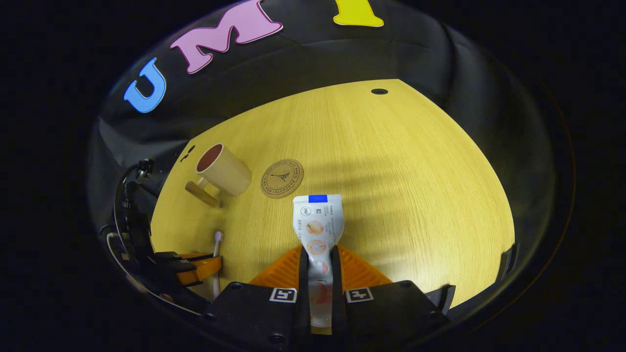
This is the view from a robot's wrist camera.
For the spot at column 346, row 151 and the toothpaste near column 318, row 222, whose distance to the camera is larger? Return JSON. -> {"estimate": "spot at column 346, row 151"}
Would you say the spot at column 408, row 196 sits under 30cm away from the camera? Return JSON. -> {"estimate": true}
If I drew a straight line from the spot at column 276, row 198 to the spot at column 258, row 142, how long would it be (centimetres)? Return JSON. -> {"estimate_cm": 22.6}
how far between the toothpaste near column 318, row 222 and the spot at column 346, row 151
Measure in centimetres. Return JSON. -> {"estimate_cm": 20.4}
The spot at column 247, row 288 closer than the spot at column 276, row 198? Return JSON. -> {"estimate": true}
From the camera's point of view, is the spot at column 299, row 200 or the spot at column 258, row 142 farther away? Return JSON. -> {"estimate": "spot at column 258, row 142"}
